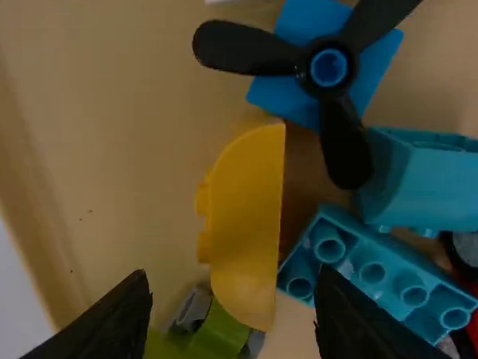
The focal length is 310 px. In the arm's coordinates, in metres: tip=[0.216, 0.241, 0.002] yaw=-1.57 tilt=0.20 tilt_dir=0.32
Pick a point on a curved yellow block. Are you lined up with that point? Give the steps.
Curved yellow block: at (246, 224)
Where the gripper would land: (231, 283)
Offset right in the picture ≈ 0.005 m
Offset up in the picture ≈ 0.021 m
Picture right, in the arm's axes = (cos(yaw), sin(yaw)) = (cos(-1.57), sin(-1.57)) = (0.001, -1.000)
Picture up, in the arm's axes = (-sin(yaw), cos(yaw)) = (1.000, 0.001)
Move = offset right × picture right + offset up × picture up = 0.005 × (0.001, -1.000) + 0.021 × (1.000, 0.001) = (0.021, -0.005) m
New position = tip + move = (0.216, 0.241) + (0.021, -0.005) = (0.237, 0.236) m
Length of the move = √(0.021² + (-0.005)²) = 0.022 m
Lined up (within 0.02 m)? 0.022 ≥ 0.02, so no
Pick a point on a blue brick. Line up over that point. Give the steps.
Blue brick: at (375, 272)
Where the gripper would land: (231, 283)
Offset right in the picture ≈ 0.047 m
Offset up in the picture ≈ -0.001 m
Picture right, in the arm's axes = (cos(yaw), sin(yaw)) = (cos(-1.57), sin(-1.57)) = (0.001, -1.000)
Picture up, in the arm's axes = (-sin(yaw), cos(yaw)) = (1.000, 0.001)
Move = offset right × picture right + offset up × picture up = 0.047 × (0.001, -1.000) + (-0.001) × (1.000, 0.001) = (-0.001, -0.047) m
New position = tip + move = (0.216, 0.241) + (-0.001, -0.047) = (0.215, 0.194) m
Length of the move = √((-0.001)² + (-0.047)²) = 0.047 m
Lined up before moving (within 0.02 m)? 0.047 ≥ 0.02, so no
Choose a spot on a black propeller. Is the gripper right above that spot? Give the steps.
Black propeller: at (336, 64)
Where the gripper would land: (231, 283)
Offset right in the picture ≈ 0.027 m
Offset up in the picture ≈ 0.064 m
Picture right, in the arm's axes = (cos(yaw), sin(yaw)) = (cos(-1.57), sin(-1.57)) = (0.001, -1.000)
Picture up, in the arm's axes = (-sin(yaw), cos(yaw)) = (1.000, 0.001)
Move = offset right × picture right + offset up × picture up = 0.027 × (0.001, -1.000) + 0.064 × (1.000, 0.001) = (0.064, -0.027) m
New position = tip + move = (0.216, 0.241) + (0.064, -0.027) = (0.280, 0.214) m
Length of the move = √(0.064² + (-0.027)²) = 0.069 m
Lined up (within 0.02 m)? 0.069 ≥ 0.02, so no
